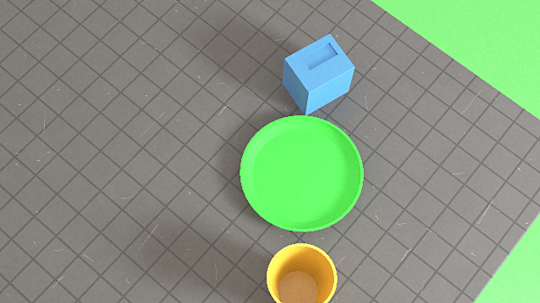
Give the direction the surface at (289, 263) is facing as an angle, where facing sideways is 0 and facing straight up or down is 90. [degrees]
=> Roughly 8 degrees
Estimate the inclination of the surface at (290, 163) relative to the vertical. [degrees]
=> Roughly 90 degrees
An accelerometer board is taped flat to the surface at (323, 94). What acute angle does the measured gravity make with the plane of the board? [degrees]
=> Roughly 0 degrees
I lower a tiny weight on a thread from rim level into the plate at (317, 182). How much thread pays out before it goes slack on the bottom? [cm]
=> Roughly 1.1 centimeters
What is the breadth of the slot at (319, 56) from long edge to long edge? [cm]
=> Roughly 1.9 centimeters
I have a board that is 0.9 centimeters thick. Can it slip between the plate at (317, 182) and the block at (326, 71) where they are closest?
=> No
